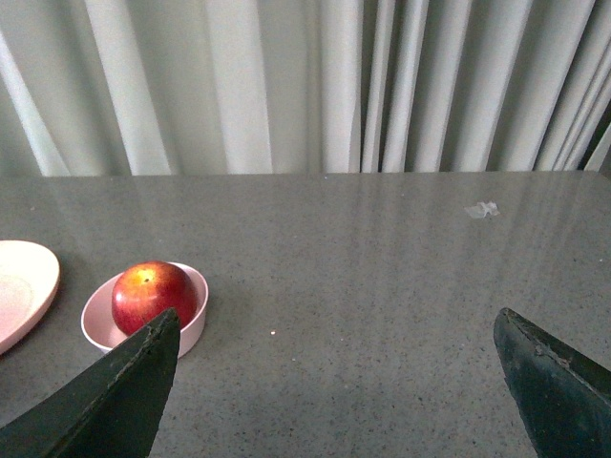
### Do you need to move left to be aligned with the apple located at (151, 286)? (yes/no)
yes

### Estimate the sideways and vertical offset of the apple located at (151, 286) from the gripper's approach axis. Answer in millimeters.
left by 147 mm, then down by 142 mm

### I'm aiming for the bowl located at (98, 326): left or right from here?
left

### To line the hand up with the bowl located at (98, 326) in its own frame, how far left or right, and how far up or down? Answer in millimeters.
left by 211 mm, then down by 194 mm

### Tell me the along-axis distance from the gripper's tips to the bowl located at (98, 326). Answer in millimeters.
197 mm

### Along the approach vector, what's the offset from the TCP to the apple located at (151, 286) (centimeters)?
19.4 cm

